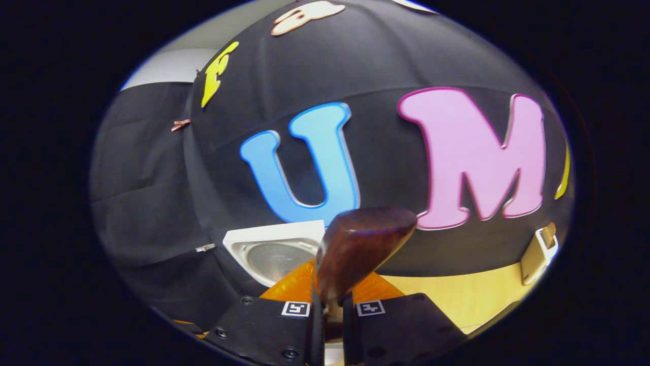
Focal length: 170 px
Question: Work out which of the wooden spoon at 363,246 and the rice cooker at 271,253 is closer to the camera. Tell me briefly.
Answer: The wooden spoon.

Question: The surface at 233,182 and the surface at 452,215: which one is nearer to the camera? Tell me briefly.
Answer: I'd say the surface at 452,215.

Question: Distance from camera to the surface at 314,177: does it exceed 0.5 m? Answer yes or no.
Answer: no

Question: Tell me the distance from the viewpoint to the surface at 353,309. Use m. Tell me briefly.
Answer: I'd say 0.064 m.

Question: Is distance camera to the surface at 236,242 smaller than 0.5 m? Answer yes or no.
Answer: yes

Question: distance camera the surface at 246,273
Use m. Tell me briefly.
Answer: I'd estimate 0.606 m.

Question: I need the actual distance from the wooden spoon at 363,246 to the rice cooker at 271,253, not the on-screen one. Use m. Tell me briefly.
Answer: The distance is about 0.300 m.

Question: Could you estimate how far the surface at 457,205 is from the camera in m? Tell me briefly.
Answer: The surface at 457,205 sits about 0.230 m away.

